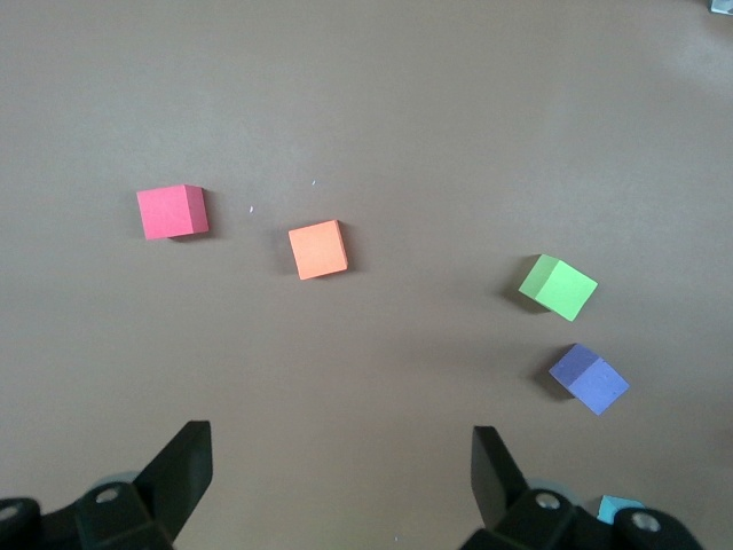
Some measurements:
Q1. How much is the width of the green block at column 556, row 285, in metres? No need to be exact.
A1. approx. 0.08 meters

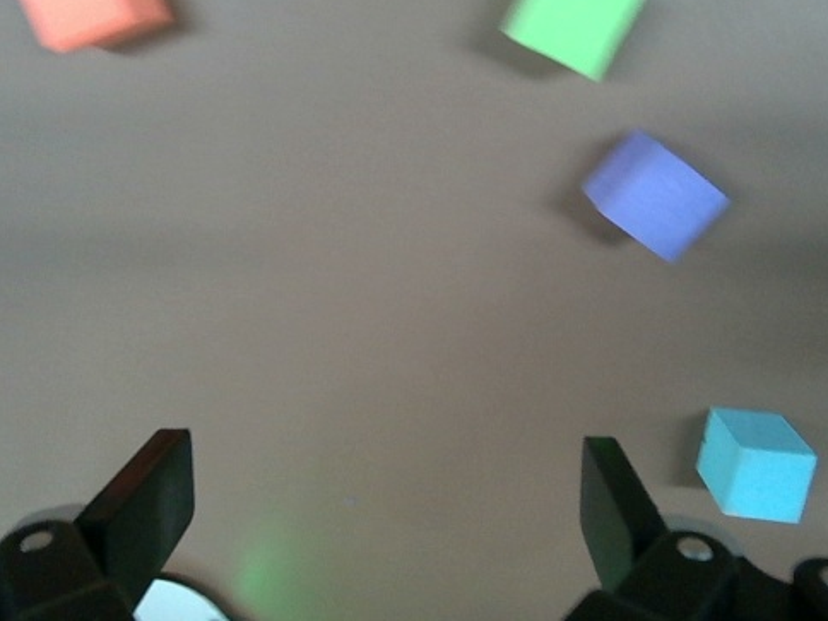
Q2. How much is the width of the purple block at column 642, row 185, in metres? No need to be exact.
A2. approx. 0.06 meters

